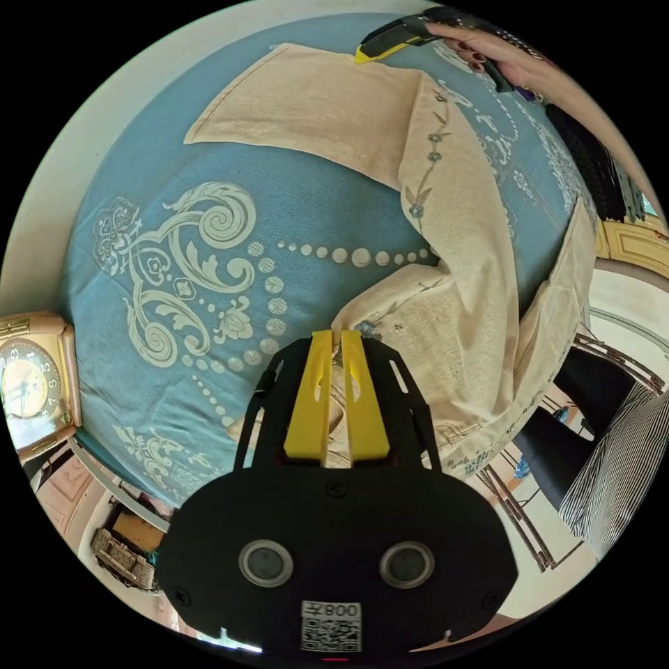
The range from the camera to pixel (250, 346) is 249 millimeters.
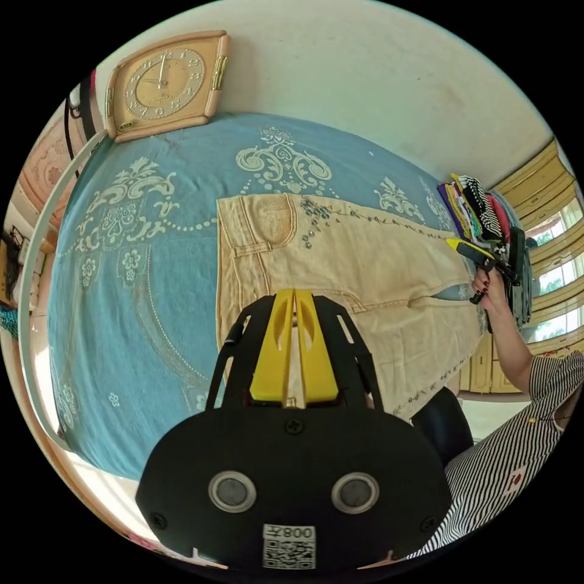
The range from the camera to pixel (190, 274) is 287 millimeters.
